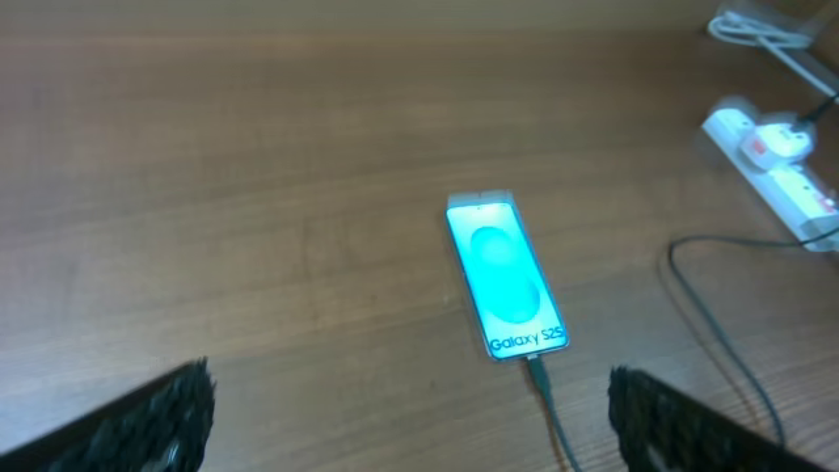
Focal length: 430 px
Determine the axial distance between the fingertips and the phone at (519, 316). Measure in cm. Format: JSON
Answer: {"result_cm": 21.3}
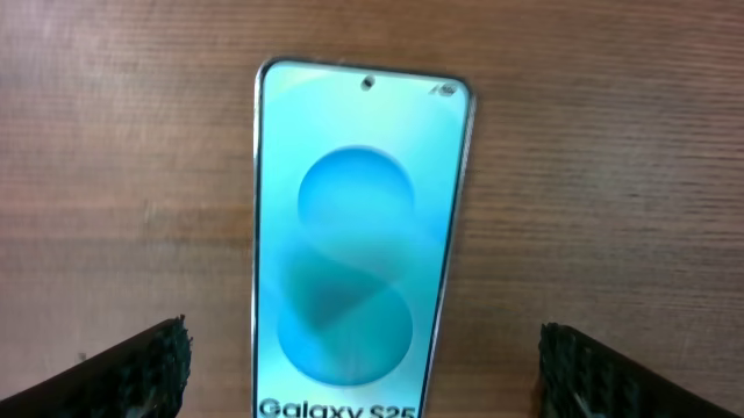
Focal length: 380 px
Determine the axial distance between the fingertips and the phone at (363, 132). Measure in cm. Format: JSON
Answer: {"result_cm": 5.3}
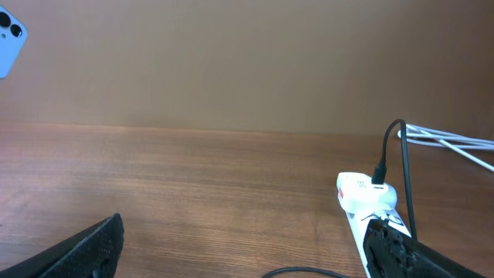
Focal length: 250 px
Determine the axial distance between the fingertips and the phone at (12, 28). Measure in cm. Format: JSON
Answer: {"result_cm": 18.3}
